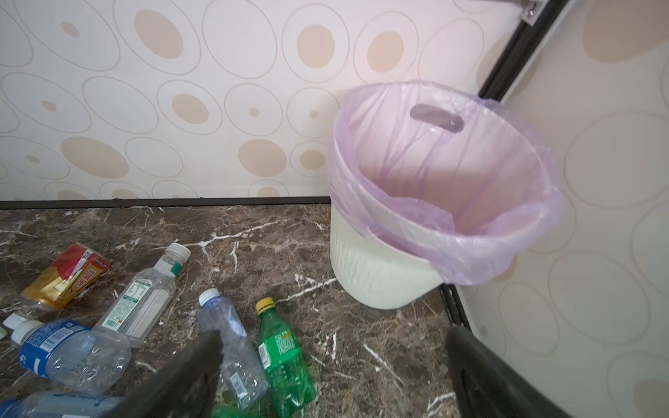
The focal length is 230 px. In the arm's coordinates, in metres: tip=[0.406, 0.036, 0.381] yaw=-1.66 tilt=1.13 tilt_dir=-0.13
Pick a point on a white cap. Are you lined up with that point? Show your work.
White cap: at (210, 293)
Going straight down, the gripper lands at: (313, 384)
Error right in the image ≈ -0.186 m
Error up in the image ≈ 0.122 m
Image right, in the arm's axes = (cos(yaw), sin(yaw)) = (cos(-1.66), sin(-1.66)) = (-0.089, -0.996)
Image up, in the arm's axes = (-sin(yaw), cos(yaw)) = (0.996, -0.089)
Move = error right × image right + error up × image up = -0.186 × (-0.089, -0.996) + 0.122 × (0.996, -0.089) = (0.138, 0.174) m
Goal = tip + move = (0.406, 0.036) + (0.138, 0.174) = (0.544, 0.210) m
Distance to move = √(0.138² + 0.174²) = 0.222 m
Lined up (within 0.02 m)? 0.222 ≥ 0.02, so no
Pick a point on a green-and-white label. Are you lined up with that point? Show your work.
Green-and-white label: at (138, 288)
Going straight down, the gripper lands at: (313, 384)
Error right in the image ≈ -0.295 m
Error up in the image ≈ 0.121 m
Image right, in the arm's axes = (cos(yaw), sin(yaw)) = (cos(-1.66), sin(-1.66)) = (-0.089, -0.996)
Image up, in the arm's axes = (-sin(yaw), cos(yaw)) = (0.996, -0.089)
Move = error right × image right + error up × image up = -0.295 × (-0.089, -0.996) + 0.121 × (0.996, -0.089) = (0.147, 0.283) m
Goal = tip + move = (0.406, 0.036) + (0.147, 0.283) = (0.553, 0.319) m
Distance to move = √(0.147² + 0.283²) = 0.319 m
Lined up (within 0.02 m)? 0.319 ≥ 0.02, so no
